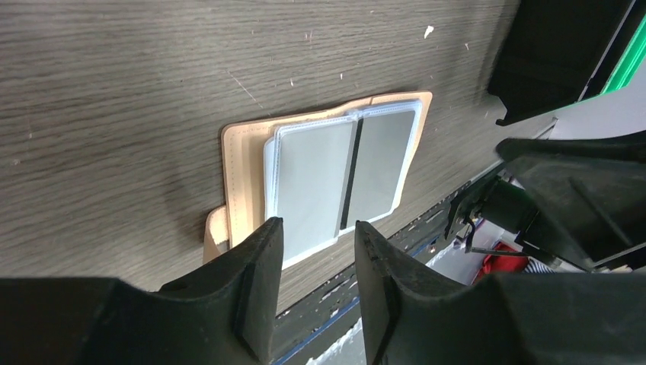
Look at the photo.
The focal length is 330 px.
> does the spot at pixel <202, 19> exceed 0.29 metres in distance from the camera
No.
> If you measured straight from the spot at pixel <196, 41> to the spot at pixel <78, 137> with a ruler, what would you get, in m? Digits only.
0.052
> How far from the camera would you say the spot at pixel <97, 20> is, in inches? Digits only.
3.9
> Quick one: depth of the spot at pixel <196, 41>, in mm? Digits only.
120
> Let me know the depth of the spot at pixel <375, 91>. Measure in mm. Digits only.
208
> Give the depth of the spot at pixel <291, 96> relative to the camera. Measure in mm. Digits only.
163
